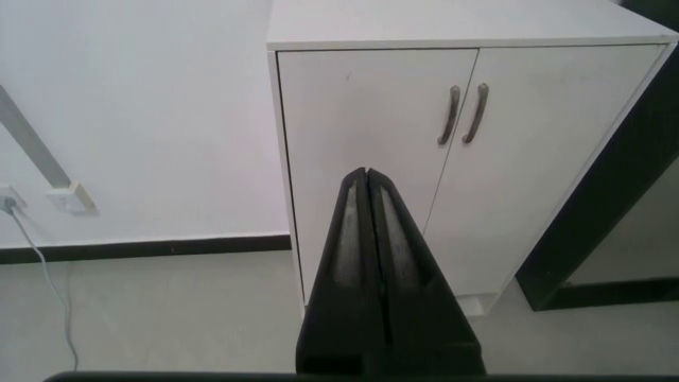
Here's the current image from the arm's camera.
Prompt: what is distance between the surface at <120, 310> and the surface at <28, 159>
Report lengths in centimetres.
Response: Around 45.6 centimetres, point to point.

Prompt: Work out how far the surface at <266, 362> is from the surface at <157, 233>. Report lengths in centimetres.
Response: approx 48.9 centimetres

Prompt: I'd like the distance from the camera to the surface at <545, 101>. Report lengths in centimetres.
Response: About 48.6 centimetres.

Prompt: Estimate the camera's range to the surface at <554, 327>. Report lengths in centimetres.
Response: I'd say 100.0 centimetres.

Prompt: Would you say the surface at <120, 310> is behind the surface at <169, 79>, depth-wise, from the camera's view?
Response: Yes.

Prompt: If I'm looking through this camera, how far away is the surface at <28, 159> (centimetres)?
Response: The surface at <28, 159> sits about 80.3 centimetres away.

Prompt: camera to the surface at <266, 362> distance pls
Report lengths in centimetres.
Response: Depth: 90.1 centimetres.

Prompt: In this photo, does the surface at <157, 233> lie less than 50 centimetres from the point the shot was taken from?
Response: No.

